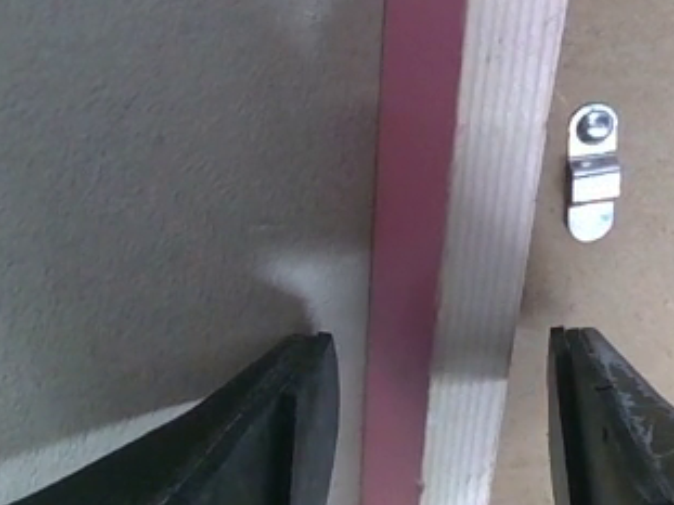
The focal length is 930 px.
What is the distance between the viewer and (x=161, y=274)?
13.4cm

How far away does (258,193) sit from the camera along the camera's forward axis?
0.439ft

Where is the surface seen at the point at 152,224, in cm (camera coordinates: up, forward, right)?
(0.4, 12.9, -2.4)

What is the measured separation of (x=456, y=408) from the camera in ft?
0.549

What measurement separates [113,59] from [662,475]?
7.7 centimetres

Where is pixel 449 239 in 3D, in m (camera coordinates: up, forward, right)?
(0.002, 0.147, 0.018)

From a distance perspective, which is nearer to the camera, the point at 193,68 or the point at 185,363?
the point at 193,68

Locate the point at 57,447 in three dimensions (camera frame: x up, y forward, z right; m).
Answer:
(-0.028, 0.143, -0.039)

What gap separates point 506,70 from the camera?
13.6cm

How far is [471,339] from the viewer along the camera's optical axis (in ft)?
0.523

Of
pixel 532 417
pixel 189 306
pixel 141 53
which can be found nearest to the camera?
pixel 141 53

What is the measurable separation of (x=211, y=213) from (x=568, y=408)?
2.25 inches

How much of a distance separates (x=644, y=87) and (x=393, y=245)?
4.9 cm

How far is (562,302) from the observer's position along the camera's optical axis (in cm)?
16.6

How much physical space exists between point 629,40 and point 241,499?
0.092 metres

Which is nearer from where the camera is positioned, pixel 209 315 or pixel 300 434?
pixel 300 434

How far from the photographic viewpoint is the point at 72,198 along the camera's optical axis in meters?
0.123

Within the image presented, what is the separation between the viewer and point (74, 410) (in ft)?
0.461

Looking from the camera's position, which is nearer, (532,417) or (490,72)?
(490,72)

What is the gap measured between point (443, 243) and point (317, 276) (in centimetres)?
2.0

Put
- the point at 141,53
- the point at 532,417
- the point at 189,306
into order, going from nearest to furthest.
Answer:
1. the point at 141,53
2. the point at 189,306
3. the point at 532,417

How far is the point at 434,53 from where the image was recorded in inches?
5.14
